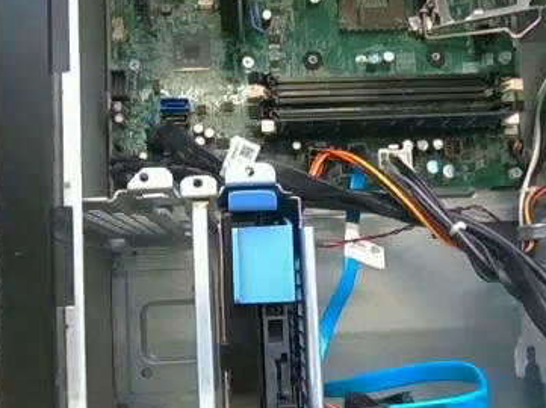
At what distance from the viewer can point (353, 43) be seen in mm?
366

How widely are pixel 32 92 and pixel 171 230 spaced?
14.5cm

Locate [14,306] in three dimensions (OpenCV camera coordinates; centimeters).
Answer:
(-7.9, 3.1, 18.2)

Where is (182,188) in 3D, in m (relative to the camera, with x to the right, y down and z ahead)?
(-0.031, -0.005, 0.205)

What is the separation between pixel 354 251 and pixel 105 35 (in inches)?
7.53

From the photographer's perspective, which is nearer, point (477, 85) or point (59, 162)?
point (59, 162)

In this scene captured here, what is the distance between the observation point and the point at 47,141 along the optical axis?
0.624 feet

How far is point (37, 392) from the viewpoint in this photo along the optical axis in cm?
17.9

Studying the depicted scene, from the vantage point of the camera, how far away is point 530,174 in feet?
1.146

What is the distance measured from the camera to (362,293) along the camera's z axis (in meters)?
0.364

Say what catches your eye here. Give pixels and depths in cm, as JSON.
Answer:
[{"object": "disk", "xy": [266, 358], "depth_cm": 20.5}]

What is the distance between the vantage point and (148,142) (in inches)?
12.73

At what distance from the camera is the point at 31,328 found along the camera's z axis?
18.2cm

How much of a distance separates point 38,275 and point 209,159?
0.389 feet

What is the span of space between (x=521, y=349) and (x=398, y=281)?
0.085 meters

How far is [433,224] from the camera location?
0.298 m

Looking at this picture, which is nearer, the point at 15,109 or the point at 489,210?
the point at 15,109
